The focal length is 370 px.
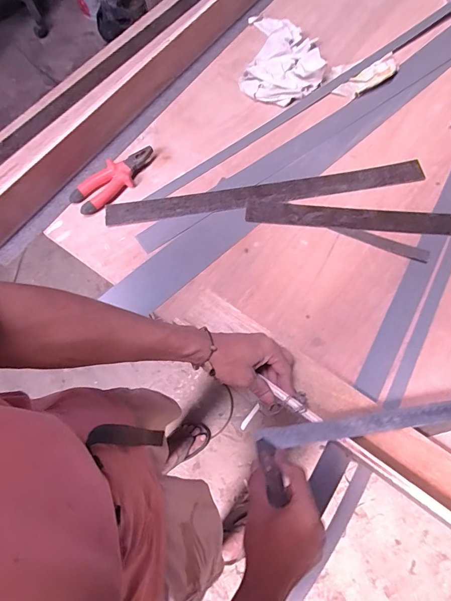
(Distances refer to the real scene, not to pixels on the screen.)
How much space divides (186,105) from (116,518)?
0.743 metres

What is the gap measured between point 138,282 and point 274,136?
0.410 m

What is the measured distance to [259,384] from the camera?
1.647 ft

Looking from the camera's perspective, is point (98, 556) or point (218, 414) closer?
point (98, 556)

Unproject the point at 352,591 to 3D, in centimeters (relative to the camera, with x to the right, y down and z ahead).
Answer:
(40.3, 92.2, 115.7)

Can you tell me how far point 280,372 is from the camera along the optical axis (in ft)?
1.633

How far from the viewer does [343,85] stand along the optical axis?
0.774 metres

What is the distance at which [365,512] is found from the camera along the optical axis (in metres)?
1.236

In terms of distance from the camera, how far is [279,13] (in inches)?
35.78

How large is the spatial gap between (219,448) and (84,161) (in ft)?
3.400

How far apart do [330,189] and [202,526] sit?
2.328ft

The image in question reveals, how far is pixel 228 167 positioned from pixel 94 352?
476 mm

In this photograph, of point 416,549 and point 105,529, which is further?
point 416,549

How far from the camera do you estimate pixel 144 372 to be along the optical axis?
139.2cm

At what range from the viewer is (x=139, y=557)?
45.3cm

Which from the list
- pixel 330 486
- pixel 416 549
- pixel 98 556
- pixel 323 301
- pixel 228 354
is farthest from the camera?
pixel 416 549

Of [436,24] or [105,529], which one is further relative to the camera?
[436,24]

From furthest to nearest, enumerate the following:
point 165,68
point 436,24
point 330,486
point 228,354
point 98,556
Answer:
point 436,24 > point 165,68 > point 330,486 > point 228,354 > point 98,556

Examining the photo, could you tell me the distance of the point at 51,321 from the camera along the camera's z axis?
0.352 m

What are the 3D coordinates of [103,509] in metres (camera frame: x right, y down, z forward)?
(-0.125, 0.215, 0.376)

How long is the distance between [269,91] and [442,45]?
42.8 cm

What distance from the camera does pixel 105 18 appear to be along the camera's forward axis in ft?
6.706

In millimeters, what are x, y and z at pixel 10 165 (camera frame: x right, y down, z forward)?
(-424, -267, 722)
